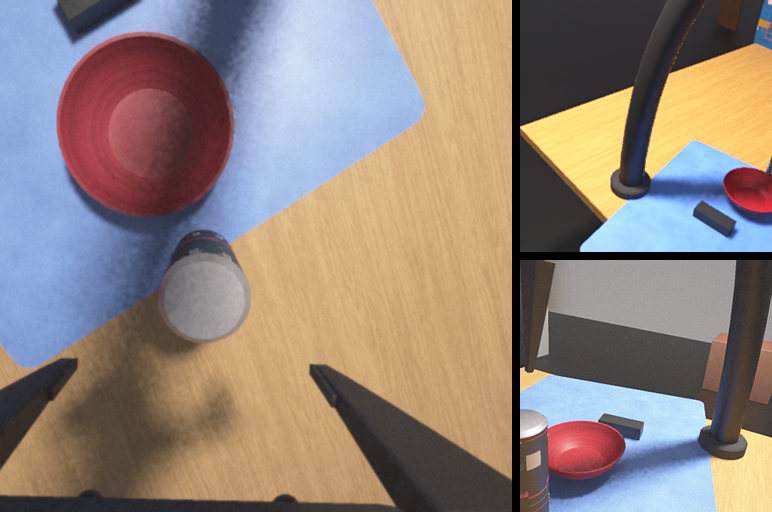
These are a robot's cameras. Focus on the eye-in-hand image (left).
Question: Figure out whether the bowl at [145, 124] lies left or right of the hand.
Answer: left

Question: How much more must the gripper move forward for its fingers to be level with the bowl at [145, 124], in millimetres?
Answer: 190 millimetres

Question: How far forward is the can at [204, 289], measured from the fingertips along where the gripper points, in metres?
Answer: 0.064 metres

